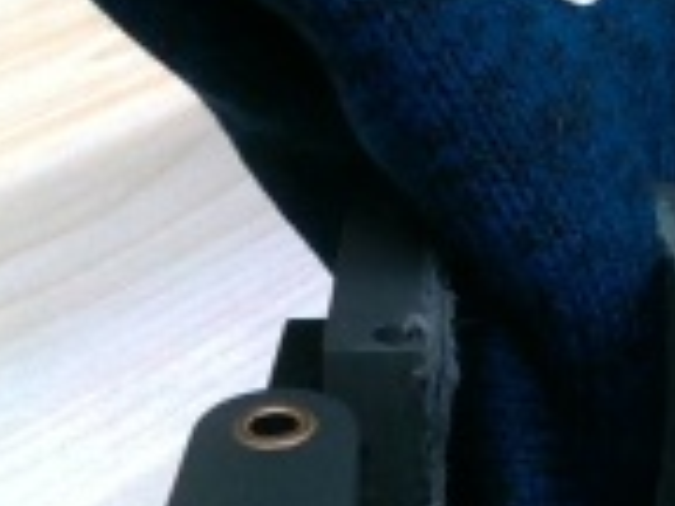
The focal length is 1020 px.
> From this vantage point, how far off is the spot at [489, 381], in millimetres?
around 91mm
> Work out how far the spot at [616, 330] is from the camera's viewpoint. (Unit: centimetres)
around 8.8cm
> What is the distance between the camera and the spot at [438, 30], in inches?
around 3.2in
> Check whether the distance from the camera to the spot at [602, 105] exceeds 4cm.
yes
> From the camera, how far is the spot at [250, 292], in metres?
around 0.312m
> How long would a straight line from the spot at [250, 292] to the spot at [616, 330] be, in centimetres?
around 23.0cm
